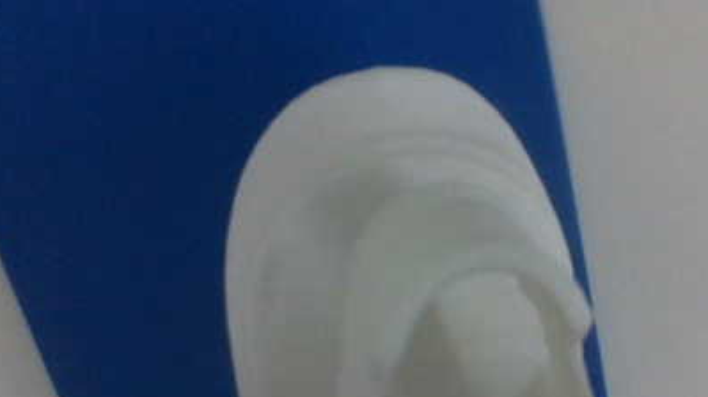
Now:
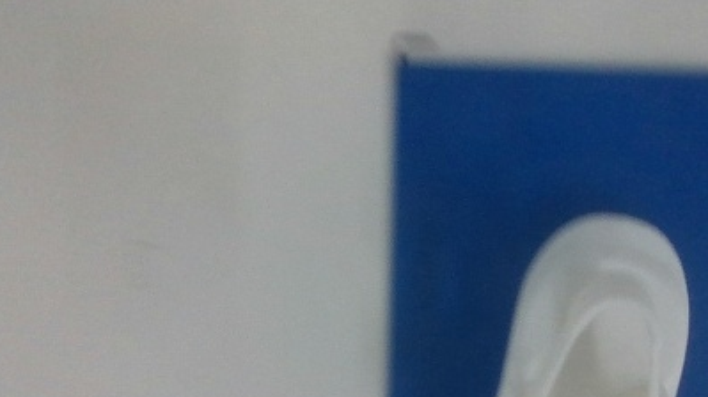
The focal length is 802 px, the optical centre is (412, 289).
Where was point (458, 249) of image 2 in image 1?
[95, 187]
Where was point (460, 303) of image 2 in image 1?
[136, 270]
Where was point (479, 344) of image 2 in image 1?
[192, 321]
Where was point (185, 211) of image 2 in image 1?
out of view
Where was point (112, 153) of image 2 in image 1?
out of view
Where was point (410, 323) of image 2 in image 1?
[76, 325]
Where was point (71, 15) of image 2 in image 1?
out of view
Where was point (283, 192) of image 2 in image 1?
out of view
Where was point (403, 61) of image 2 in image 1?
out of view
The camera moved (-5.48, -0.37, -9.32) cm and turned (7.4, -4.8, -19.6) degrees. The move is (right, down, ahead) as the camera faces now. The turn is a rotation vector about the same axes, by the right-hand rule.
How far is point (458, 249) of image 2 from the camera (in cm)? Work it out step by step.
Match in image 1: (95, 187)
Lens distortion: small
Corrected for the turn = (95, 187) rotated by (-7.4, 4.8, 19.6) degrees = (206, 206)
Disparity in x = 206 - 458 = -252 px
Pixels from centre = 206 - 412 = -206 px
Depth = (focal length · move right - pixels from centre · move ahead) / disparity = (802 · (-5.48) - (-206) · (-9.32)) / (-252) = (-4394.96 - 1919.92) / (-252) = -6314.88 / (-252) = 25.1 cm
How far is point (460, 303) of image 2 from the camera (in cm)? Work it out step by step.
Match in image 1: (136, 270)
Lens distortion: small
Corrected for the turn = (136, 270) rotated by (-7.4, 4.8, 19.6) degrees = (213, 293)
Disparity in x = 213 - 460 = -247 px
Pixels from centre = 213 - 412 = -199 px
Depth = (focal length · move right - pixels from centre · move ahead) / disparity = (802 · (-5.48) - (-199) · (-9.32)) / (-247) = (-4394.96 - 1854.68) / (-247) = -6249.64 / (-247) = 25.3 cm
